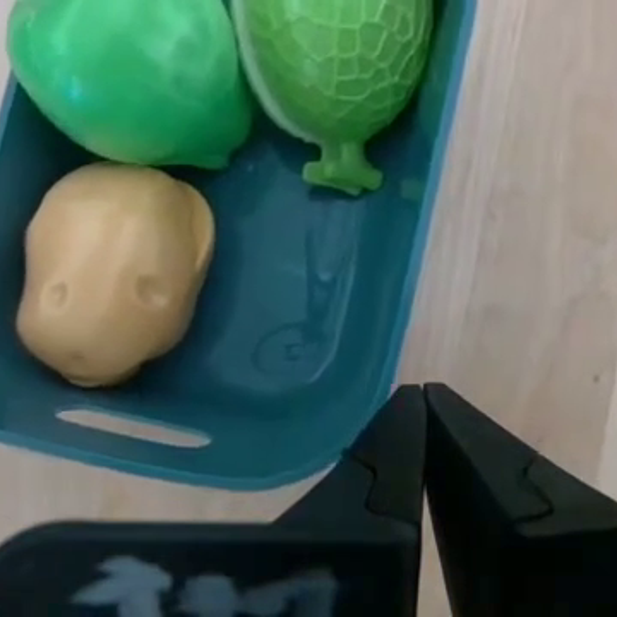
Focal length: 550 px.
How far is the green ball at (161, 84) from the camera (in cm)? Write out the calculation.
True size ≈ 4.7 cm
Opposite edges: (21, 84), (244, 84)
Size in pixels = 244 - 21 = 223 px
Distance = focal length · true size / size in pixels = 550 · 4.7 / 223 = 11.6 cm
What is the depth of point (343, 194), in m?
0.160
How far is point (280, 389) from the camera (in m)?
0.158
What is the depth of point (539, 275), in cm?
16.1
